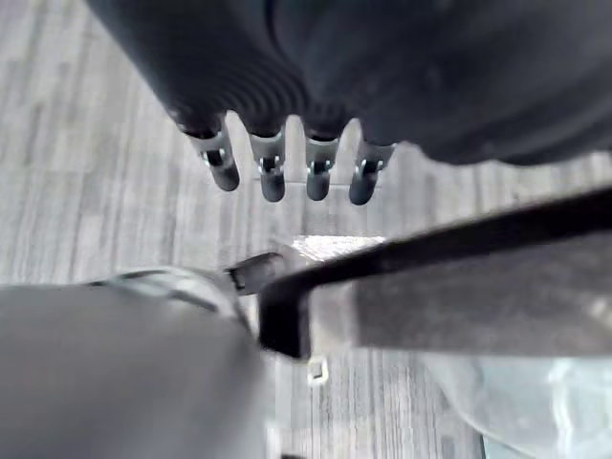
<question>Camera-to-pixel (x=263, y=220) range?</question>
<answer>About 60.8 cm.</answer>
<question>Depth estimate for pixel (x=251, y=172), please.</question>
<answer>About 61.9 cm.</answer>
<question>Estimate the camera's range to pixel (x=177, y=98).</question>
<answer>About 8.6 cm.</answer>
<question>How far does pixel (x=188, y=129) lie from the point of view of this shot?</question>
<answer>About 11.2 cm.</answer>
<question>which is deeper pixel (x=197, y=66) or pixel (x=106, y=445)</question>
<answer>Pixel (x=106, y=445).</answer>
